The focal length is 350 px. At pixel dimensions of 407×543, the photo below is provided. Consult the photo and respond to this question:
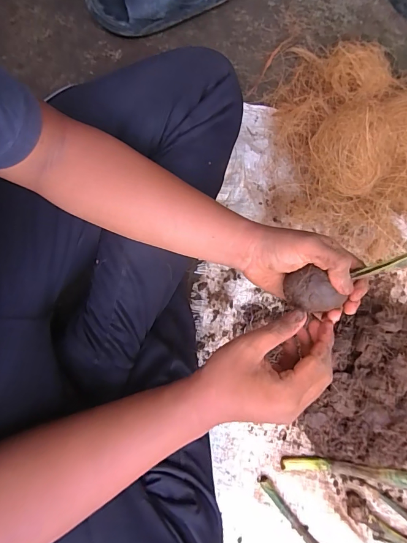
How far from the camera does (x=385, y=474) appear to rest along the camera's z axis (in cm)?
56.4

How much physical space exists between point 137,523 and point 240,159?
0.53m

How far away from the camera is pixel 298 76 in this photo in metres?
0.59

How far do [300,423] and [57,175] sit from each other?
50.4cm

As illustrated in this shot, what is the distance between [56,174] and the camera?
0.36 metres

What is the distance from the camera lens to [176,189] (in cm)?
37.5

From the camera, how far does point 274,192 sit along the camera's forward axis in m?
0.61

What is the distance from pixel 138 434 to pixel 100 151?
28.5 centimetres

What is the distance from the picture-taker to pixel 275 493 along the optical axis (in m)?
0.57

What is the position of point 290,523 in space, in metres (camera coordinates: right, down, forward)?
(0.125, 0.355, 0.566)

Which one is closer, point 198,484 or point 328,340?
point 328,340

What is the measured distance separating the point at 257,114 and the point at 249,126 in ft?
0.09

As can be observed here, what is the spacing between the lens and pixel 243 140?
0.61 metres

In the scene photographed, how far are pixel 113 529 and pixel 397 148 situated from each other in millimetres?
630

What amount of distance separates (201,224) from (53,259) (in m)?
0.20

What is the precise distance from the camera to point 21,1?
0.66m

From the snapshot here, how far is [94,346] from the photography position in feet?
1.56

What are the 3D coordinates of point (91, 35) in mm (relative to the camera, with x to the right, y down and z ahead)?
(-230, -490, 642)

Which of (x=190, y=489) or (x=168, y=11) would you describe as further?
(x=168, y=11)

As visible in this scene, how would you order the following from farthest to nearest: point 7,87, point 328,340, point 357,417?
point 357,417 > point 328,340 > point 7,87

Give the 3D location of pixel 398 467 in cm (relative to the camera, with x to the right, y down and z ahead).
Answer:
(29.3, 28.4, 57.5)

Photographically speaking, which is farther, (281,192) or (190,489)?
(281,192)

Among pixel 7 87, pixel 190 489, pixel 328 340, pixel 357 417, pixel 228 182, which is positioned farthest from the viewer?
pixel 228 182
